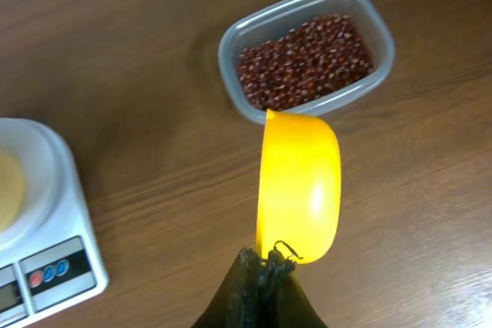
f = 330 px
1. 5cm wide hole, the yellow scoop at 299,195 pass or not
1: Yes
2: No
1
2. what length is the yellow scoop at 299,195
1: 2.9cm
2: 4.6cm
2
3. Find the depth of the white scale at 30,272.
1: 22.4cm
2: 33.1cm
2
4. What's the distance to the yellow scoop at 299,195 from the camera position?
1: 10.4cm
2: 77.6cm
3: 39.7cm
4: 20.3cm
1
